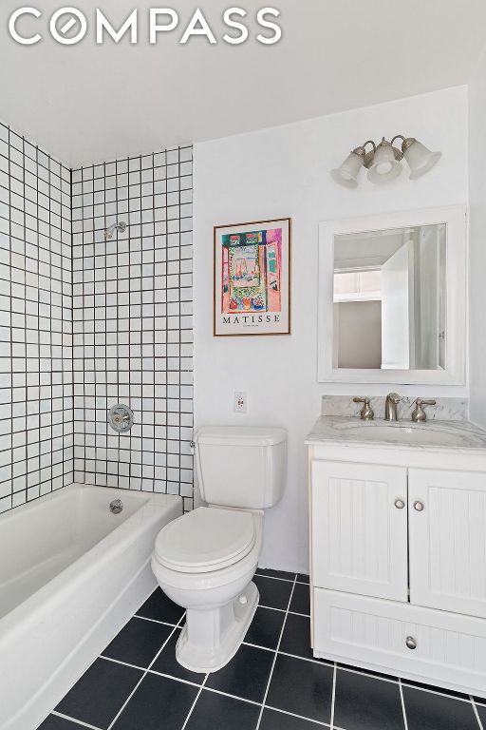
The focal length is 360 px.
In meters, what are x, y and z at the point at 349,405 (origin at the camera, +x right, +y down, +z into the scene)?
(0.52, 0.20, 1.76)

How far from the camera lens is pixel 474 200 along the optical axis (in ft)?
5.07

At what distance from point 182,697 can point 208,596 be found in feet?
1.05

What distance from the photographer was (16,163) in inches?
73.6

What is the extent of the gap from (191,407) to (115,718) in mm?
1247

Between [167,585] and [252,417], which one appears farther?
[252,417]

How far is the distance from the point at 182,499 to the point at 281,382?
0.87 metres

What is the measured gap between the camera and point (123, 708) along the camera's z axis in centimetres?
115

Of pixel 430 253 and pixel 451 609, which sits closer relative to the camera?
pixel 451 609

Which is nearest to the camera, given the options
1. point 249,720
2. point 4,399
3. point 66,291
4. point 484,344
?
point 249,720

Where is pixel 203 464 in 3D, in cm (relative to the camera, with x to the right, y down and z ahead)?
(-19, 48, 174)

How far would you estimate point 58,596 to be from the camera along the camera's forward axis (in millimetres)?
1173

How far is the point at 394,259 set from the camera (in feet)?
5.66

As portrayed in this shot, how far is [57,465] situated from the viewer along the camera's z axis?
2158 millimetres

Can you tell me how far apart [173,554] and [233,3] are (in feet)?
6.28

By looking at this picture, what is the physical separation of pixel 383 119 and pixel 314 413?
1450 millimetres

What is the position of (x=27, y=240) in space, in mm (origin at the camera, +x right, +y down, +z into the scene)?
(-1162, -672, 1945)

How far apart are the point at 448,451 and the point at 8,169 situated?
2.34 meters

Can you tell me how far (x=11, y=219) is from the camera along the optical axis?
1.85m

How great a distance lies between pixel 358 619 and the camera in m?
1.28

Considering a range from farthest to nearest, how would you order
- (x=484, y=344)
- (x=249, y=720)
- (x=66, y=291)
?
(x=66, y=291), (x=484, y=344), (x=249, y=720)

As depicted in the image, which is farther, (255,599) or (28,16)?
(255,599)

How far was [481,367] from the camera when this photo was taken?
4.81ft
